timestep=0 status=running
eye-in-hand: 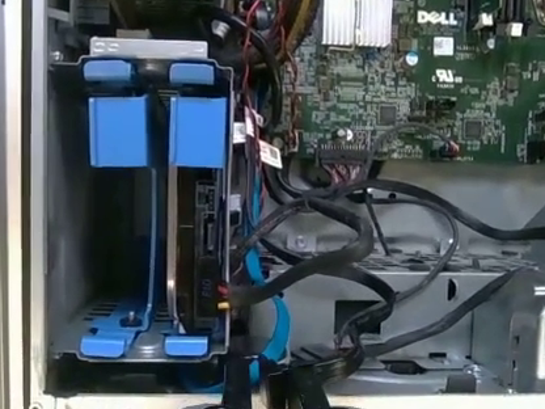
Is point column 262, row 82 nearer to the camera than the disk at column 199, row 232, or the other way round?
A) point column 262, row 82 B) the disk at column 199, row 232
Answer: B
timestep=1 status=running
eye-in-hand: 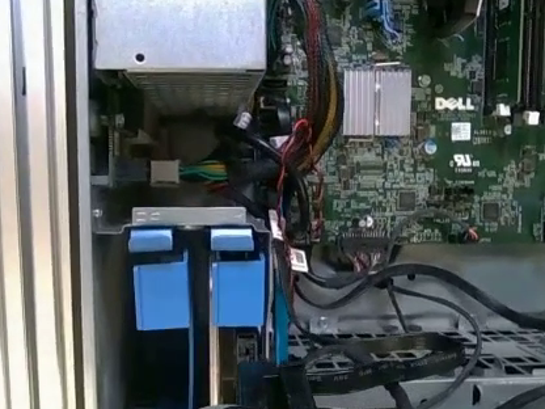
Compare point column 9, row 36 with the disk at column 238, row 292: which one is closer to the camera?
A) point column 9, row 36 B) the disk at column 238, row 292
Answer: B
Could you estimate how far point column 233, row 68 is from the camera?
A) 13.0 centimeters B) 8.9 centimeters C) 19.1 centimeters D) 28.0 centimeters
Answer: C
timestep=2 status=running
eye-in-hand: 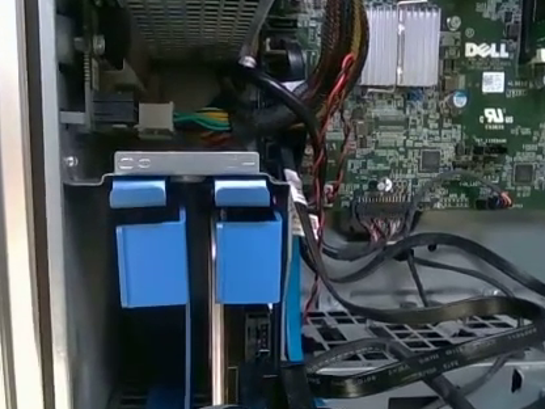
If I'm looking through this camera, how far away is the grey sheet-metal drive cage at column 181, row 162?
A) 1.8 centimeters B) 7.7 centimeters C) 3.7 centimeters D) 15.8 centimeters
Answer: D
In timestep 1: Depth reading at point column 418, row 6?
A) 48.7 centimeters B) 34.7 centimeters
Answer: B
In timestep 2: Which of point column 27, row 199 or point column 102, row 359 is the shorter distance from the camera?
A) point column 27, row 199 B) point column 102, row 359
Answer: B
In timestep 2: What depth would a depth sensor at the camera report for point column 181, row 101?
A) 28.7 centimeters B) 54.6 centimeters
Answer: A
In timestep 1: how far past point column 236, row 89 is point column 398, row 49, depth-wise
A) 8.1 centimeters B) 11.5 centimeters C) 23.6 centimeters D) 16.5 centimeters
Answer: B
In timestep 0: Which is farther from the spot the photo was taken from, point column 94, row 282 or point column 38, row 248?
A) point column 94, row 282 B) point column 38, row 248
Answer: A
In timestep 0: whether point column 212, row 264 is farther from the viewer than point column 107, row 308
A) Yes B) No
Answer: B
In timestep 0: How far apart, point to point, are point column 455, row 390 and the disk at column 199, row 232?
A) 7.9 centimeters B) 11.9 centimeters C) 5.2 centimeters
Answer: B
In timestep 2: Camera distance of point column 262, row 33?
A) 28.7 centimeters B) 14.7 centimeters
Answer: A
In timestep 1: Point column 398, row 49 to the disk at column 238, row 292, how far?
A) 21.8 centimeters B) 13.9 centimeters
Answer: A
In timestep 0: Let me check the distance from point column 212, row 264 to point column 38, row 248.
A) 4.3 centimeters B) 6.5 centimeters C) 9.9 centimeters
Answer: B
